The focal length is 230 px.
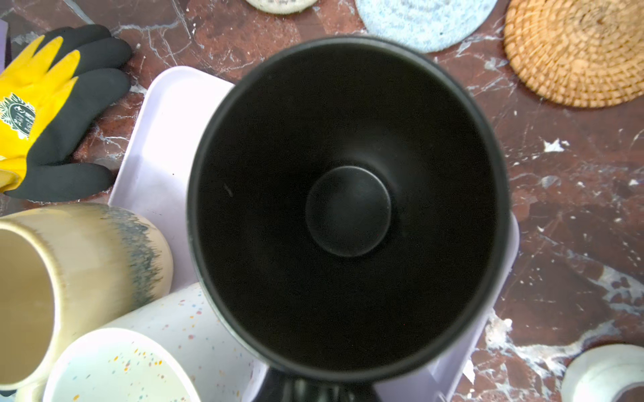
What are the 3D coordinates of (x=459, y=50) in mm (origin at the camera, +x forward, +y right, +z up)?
(170, 109, 107)

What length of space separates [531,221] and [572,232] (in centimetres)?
2.5

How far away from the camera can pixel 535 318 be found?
0.522ft

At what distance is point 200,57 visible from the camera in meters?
0.206

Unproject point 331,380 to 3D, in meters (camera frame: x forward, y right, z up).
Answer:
(0.061, 0.005, -0.045)

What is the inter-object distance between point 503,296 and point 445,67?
16.3 centimetres

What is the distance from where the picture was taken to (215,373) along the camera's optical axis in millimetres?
106

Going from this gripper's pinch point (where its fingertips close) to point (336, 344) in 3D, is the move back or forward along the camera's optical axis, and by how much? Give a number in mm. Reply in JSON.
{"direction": "back", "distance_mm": 21}

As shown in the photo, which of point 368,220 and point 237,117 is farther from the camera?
point 368,220

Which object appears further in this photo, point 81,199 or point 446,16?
point 81,199

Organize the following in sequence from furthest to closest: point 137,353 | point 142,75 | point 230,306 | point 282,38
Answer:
point 142,75 > point 282,38 > point 137,353 > point 230,306

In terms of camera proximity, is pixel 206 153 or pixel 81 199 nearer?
pixel 206 153

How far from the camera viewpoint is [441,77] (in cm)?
6.1

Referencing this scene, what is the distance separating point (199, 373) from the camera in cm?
10.0

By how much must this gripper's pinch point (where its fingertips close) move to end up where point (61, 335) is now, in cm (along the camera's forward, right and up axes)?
(2.2, -12.8, -1.3)

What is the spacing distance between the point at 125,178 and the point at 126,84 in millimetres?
77

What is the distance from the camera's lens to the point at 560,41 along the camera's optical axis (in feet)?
0.508

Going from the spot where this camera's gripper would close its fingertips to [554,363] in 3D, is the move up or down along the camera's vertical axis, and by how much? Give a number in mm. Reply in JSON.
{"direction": "down", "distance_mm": 54}

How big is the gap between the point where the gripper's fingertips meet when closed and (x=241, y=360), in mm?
58

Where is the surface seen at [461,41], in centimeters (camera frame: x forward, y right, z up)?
(17.0, 11.1, 11.3)

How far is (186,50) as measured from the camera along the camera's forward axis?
209mm

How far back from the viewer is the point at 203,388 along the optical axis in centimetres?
9.8

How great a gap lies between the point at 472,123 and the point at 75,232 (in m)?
0.197

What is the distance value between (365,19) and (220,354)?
0.231 metres

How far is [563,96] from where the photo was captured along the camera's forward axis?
155 mm

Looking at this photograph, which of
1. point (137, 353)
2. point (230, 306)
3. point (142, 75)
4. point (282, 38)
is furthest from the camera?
point (142, 75)

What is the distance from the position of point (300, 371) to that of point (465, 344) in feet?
0.496
